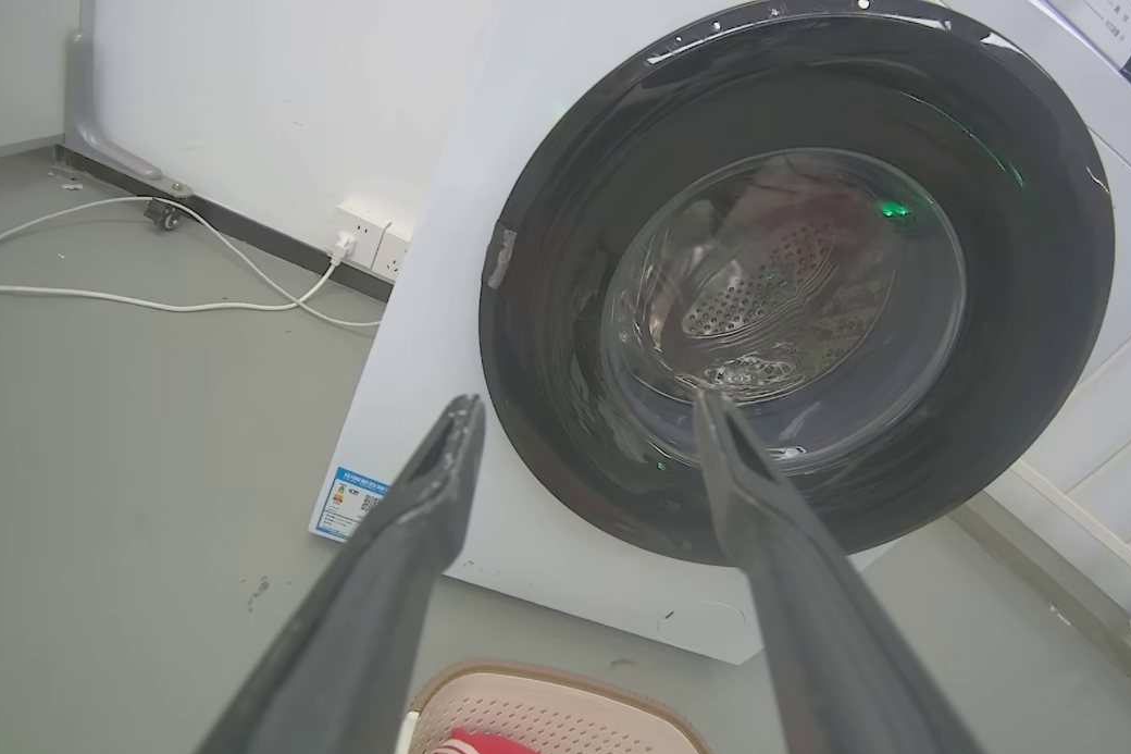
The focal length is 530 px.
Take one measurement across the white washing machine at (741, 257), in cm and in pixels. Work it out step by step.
True span ≈ 53.2 cm
Opposite edges: (442, 162), (1083, 366)
Span in pixels = √((1083 - 442)² + (366 - 162)²) = 673 px
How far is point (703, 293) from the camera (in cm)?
48.5
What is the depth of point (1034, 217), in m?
0.375
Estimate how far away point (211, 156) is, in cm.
98.3
